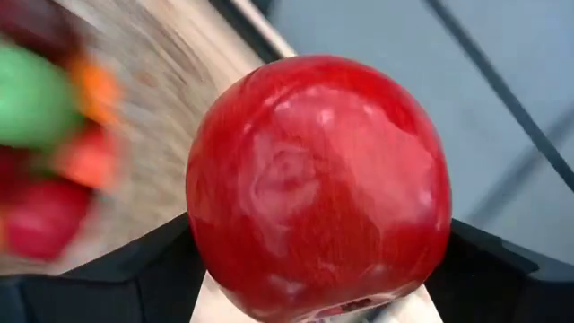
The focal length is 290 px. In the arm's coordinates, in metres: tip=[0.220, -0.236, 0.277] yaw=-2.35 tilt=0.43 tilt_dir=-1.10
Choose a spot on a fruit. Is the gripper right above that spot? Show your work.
Fruit: pixel (317, 187)
Spot straight below the gripper: (313, 213)
Offset right in the image ≈ -0.009 m
Offset up in the image ≈ 0.012 m
Image right, in the arm's axes = (cos(yaw), sin(yaw)) = (cos(-2.35), sin(-2.35)) = (-0.703, -0.711)
Image up, in the arm's axes = (-sin(yaw), cos(yaw)) = (0.711, -0.703)
Move = offset right · image right + offset up · image up = -0.009 · (-0.703, -0.711) + 0.012 · (0.711, -0.703) = (0.015, -0.002) m
New position = tip + move = (0.220, -0.236) + (0.015, -0.002) = (0.235, -0.238) m
Distance to move = √(0.015² + (-0.002)²) = 0.015 m
Lined up (within 0.02 m)? 0.015 < 0.02, so yes
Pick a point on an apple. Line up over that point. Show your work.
Apple: pixel (45, 214)
Spot straight below the gripper: (313, 213)
Offset right in the image ≈ -0.204 m
Offset up in the image ≈ -0.021 m
Image right, in the arm's axes = (cos(yaw), sin(yaw)) = (cos(-2.35), sin(-2.35)) = (-0.703, -0.711)
Image up, in the arm's axes = (-sin(yaw), cos(yaw)) = (0.711, -0.703)
Move = offset right · image right + offset up · image up = -0.204 · (-0.703, -0.711) + (-0.021) · (0.711, -0.703) = (0.128, 0.160) m
New position = tip + move = (0.220, -0.236) + (0.128, 0.160) = (0.348, -0.076) m
Distance to move = √(0.128² + 0.160²) = 0.205 m
Lined up before the move (within 0.02 m)? 0.205 ≥ 0.02, so no
